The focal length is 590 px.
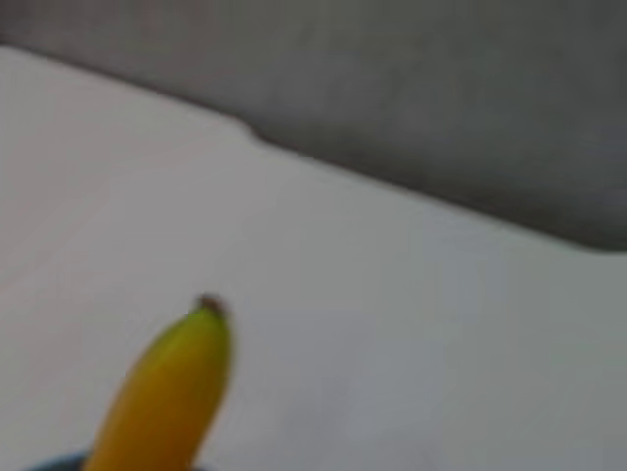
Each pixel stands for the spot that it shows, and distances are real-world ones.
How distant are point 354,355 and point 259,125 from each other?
30.4cm

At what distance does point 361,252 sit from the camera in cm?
47.3

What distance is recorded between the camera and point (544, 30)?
41.1 centimetres

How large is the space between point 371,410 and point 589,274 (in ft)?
0.722

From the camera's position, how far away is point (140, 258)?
45.2cm

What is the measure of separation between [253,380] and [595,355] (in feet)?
0.749

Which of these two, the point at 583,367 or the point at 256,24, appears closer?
the point at 583,367

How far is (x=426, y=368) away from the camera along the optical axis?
1.270 ft

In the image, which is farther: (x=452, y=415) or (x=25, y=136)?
(x=25, y=136)

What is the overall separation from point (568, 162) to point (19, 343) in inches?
16.30

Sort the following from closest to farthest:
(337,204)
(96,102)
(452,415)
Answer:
(452,415) → (337,204) → (96,102)

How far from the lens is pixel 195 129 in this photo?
610mm

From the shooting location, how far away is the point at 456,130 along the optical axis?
49.8 cm

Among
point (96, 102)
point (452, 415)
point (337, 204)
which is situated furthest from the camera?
point (96, 102)

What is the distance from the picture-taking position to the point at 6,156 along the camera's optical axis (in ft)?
1.755

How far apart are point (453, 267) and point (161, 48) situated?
376 millimetres

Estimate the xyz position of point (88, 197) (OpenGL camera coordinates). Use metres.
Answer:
(-0.196, 0.033, -0.507)

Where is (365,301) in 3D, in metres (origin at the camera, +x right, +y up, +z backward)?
(0.033, -0.047, -0.431)

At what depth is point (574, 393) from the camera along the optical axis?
1.236 feet

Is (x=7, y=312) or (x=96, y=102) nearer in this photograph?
(x=7, y=312)

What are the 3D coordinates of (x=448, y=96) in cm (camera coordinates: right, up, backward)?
(10.3, 11.3, -48.1)

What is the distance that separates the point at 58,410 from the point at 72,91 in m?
0.416

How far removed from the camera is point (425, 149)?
1.725 feet
